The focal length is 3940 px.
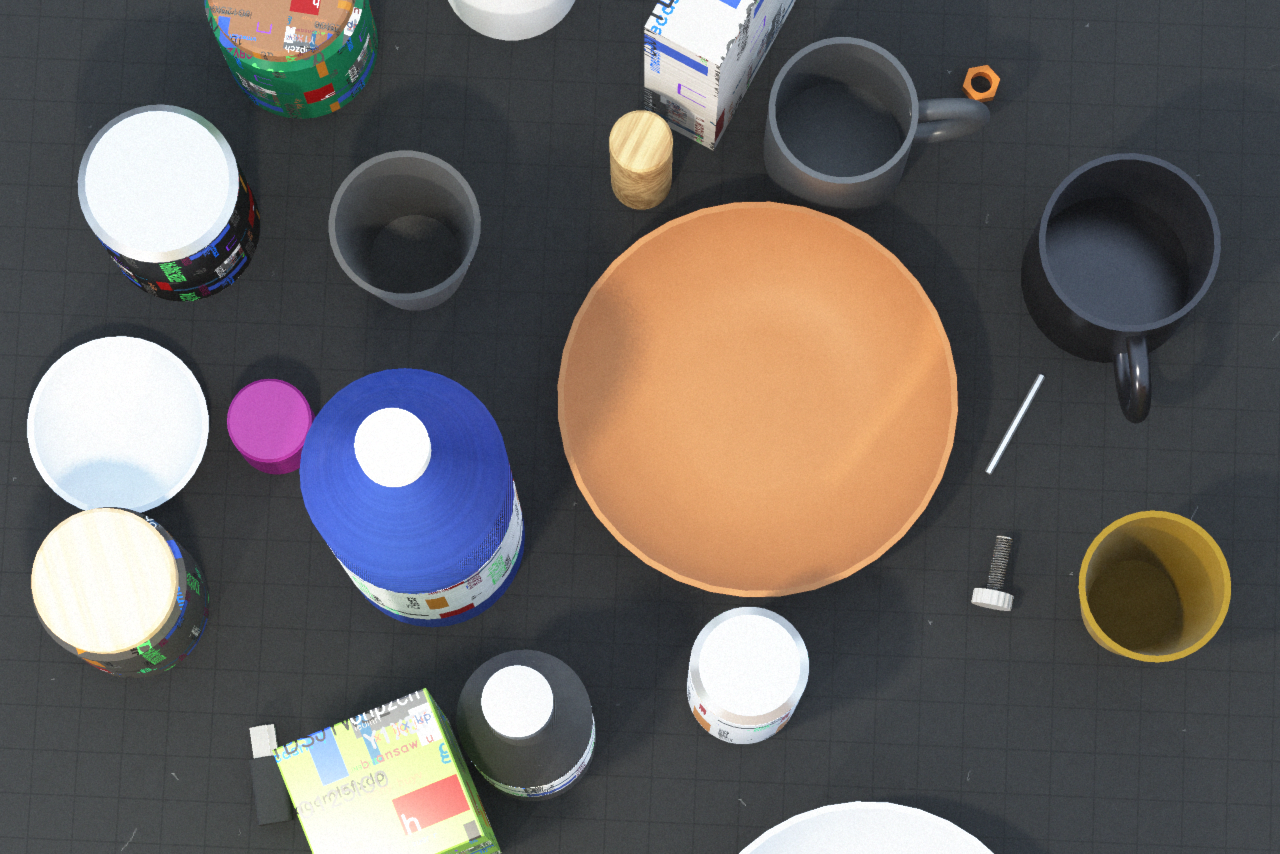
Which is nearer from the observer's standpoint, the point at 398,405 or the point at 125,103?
the point at 398,405

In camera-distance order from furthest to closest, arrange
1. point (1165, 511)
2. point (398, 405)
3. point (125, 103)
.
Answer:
point (125, 103) > point (1165, 511) > point (398, 405)

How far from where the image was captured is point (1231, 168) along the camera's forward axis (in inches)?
75.44

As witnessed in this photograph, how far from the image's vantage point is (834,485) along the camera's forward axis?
1.889m

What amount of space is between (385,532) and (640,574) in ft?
0.918

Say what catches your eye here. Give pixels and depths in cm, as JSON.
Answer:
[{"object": "mug", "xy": [852, 126], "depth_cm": 191.6}, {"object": "cylinder", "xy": [641, 159], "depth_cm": 182.6}]

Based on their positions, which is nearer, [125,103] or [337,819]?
[337,819]

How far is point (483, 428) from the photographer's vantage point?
165.2 centimetres

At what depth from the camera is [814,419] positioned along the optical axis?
6.216ft

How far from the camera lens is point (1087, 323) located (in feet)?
5.974

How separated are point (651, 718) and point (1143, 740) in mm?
235

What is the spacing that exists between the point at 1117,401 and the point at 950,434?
0.315 ft

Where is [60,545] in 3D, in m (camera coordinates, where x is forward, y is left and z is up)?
(1.771, 0.261, -0.053)

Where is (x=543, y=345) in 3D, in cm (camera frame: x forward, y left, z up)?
(190.4, 4.7, 3.9)

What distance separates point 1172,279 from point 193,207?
474 mm

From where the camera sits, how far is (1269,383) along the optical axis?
74.84 inches

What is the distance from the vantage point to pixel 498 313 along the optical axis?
75.06 inches

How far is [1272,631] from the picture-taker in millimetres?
1883
